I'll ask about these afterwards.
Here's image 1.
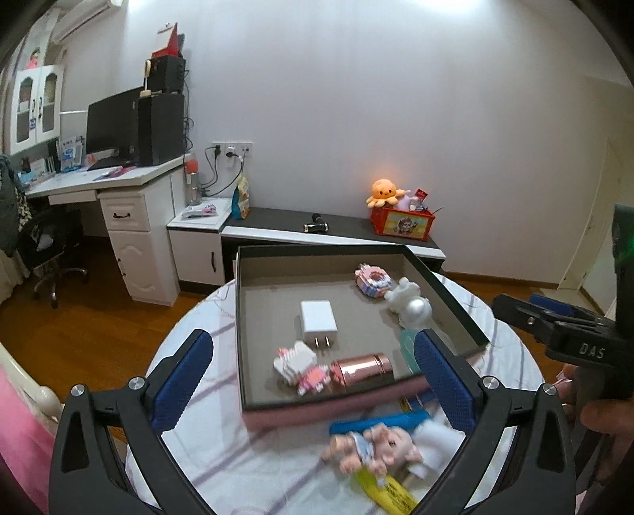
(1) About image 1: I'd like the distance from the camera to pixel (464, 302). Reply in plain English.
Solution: The depth of pixel (464, 302) is 370 millimeters.
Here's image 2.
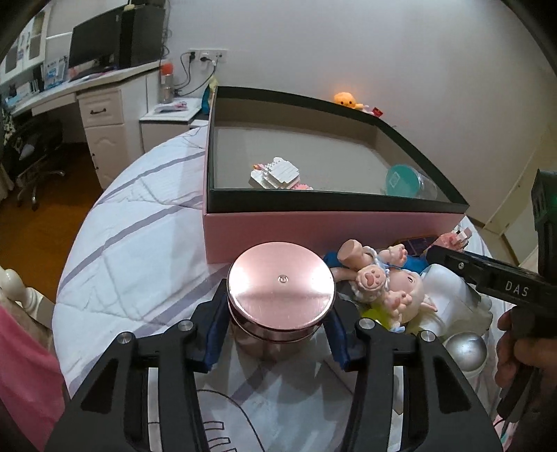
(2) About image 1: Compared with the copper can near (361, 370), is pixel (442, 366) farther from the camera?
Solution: no
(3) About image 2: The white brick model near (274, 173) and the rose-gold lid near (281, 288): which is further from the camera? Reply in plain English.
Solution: Out of the white brick model near (274, 173) and the rose-gold lid near (281, 288), the one further from the camera is the white brick model.
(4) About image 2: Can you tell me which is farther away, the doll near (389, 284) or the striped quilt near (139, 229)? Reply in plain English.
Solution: Of the two, the doll near (389, 284) and the striped quilt near (139, 229), the farther is the striped quilt.
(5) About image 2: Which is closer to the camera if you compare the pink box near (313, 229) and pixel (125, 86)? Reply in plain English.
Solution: Looking at the pink box near (313, 229) and pixel (125, 86), the camera sits closer to the pink box near (313, 229).
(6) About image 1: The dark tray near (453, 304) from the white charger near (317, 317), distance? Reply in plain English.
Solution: The dark tray near (453, 304) and the white charger near (317, 317) are 187 millimeters apart.
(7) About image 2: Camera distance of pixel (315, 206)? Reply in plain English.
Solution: The camera sees pixel (315, 206) at a depth of 117 millimeters.
